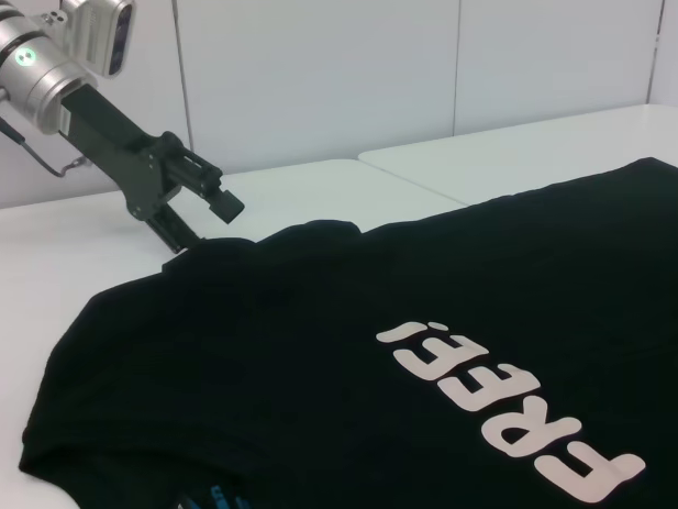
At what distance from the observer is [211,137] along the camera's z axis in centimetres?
80.4

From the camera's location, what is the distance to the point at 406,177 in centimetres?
78.0

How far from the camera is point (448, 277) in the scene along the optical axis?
20.14 inches

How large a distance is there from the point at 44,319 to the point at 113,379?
0.124m

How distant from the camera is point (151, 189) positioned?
0.534 meters

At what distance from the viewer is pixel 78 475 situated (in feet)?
1.054

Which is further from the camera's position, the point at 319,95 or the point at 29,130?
the point at 319,95

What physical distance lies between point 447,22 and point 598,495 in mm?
732

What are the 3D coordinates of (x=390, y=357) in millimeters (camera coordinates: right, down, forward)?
(32, 64, 409)

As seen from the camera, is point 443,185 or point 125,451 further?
point 443,185

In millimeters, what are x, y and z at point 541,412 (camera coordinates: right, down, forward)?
(107, 84, 353)

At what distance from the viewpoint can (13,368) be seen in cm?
42.1

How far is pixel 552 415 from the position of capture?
0.352 m

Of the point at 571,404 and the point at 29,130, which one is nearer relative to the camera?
the point at 571,404

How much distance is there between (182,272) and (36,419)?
6.36 inches

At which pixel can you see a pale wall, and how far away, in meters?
(430,66), 0.910 meters

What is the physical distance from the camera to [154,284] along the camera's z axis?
1.583ft

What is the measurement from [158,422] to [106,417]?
2.9 centimetres
